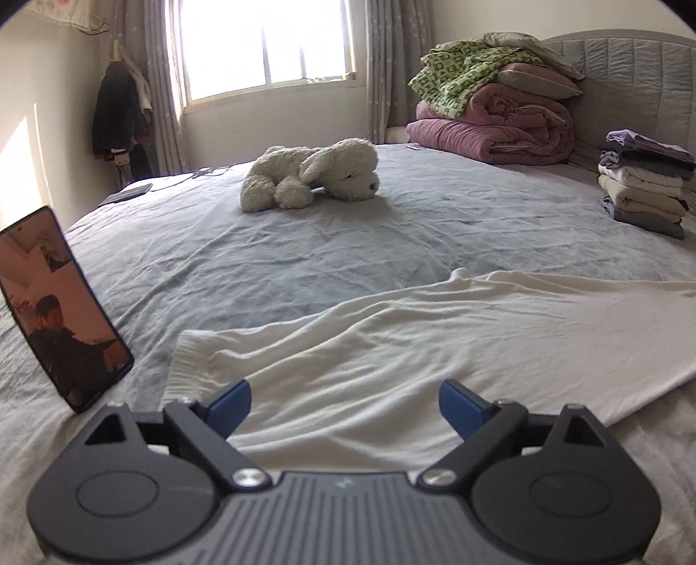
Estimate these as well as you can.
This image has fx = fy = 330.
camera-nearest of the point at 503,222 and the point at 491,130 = point at 503,222
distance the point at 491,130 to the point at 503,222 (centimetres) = 71.5
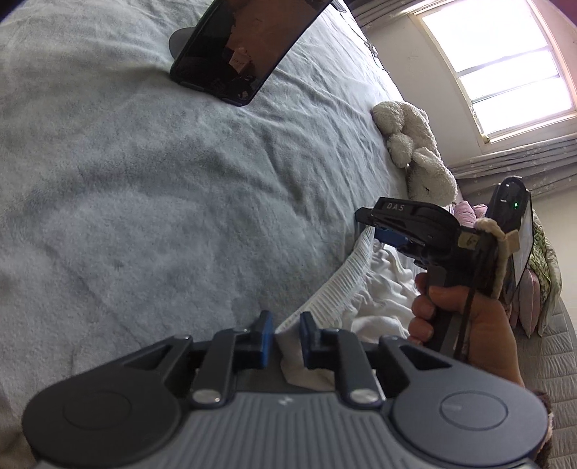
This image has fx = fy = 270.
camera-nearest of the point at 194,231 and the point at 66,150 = point at 66,150
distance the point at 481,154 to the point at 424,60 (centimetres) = 99.2
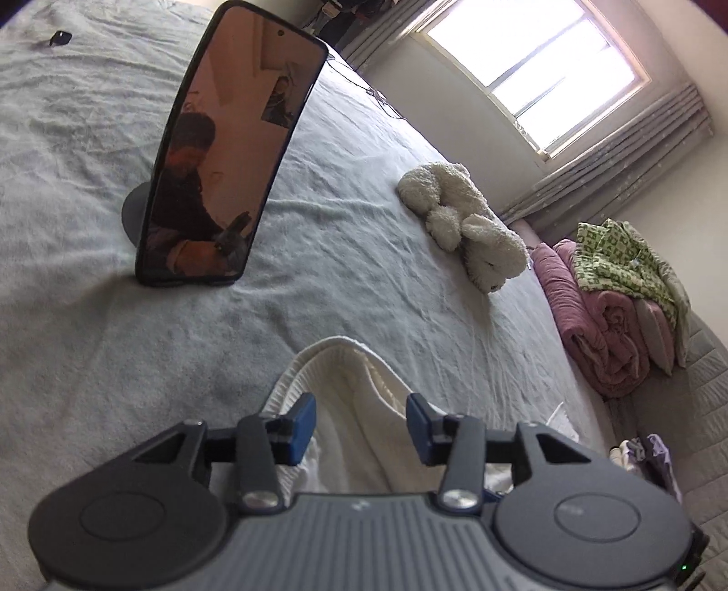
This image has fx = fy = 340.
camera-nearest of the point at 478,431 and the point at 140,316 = point at 478,431
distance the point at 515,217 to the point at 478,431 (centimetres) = 245.1
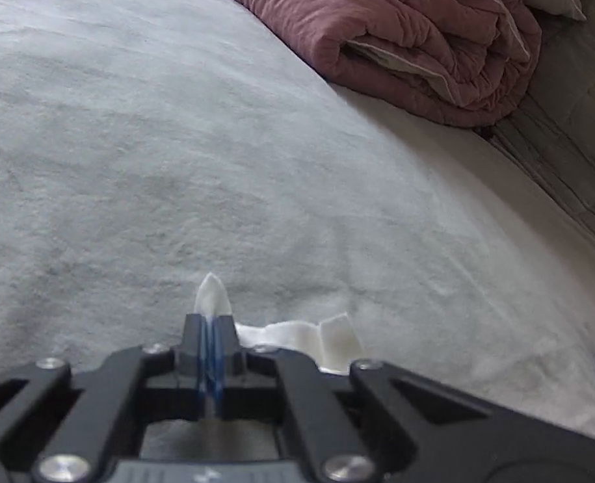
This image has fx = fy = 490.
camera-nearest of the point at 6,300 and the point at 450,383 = point at 6,300
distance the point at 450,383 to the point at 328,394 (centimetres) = 15.6
